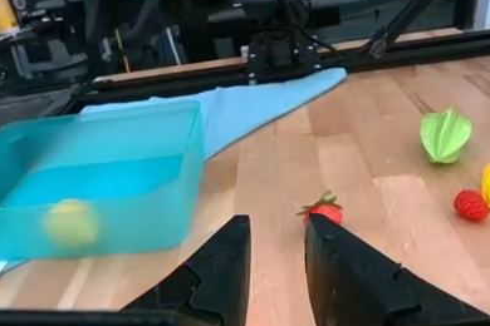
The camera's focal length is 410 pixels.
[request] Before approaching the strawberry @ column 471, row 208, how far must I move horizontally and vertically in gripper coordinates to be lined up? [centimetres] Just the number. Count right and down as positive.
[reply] (17.6, 9.3)
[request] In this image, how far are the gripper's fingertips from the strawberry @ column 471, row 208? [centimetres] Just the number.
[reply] 28.4
